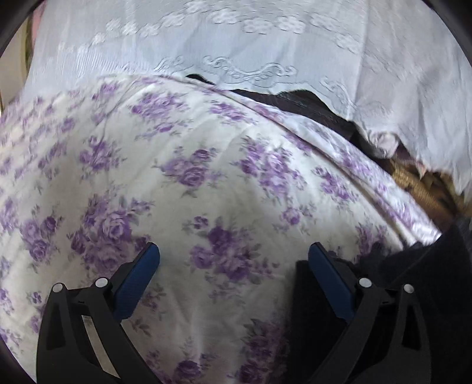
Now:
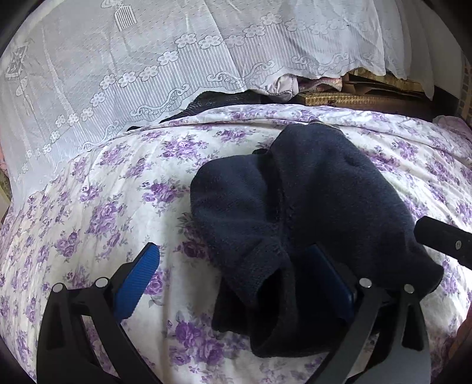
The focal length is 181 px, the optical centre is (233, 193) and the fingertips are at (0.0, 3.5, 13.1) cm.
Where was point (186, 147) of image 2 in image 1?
[276, 170]
